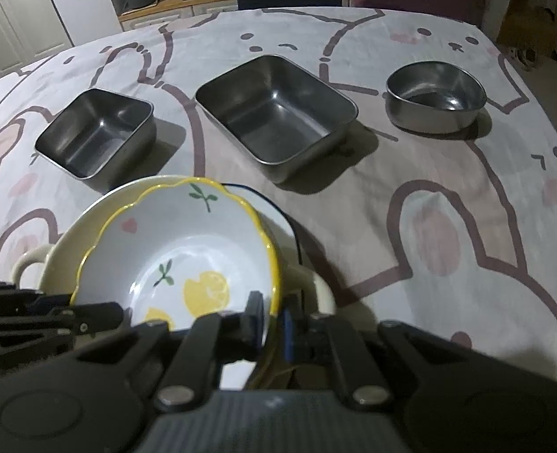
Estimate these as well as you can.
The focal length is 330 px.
Depth estimate for the spot at 169,268, please. Give it in centimeters. 19.1
The cream two-handled bowl at 52,256 is it farther from camera than the bunny-print tablecloth at 473,233? Nope
Is the distance from the camera to the spot at 281,267 smaller than the distance from the camera to the spot at 412,61? Yep
please estimate depth for the spot at 281,284
Give it in centimeters. 12.9
Is the spot at 522,401 further away from the camera than the spot at 38,107? Nope
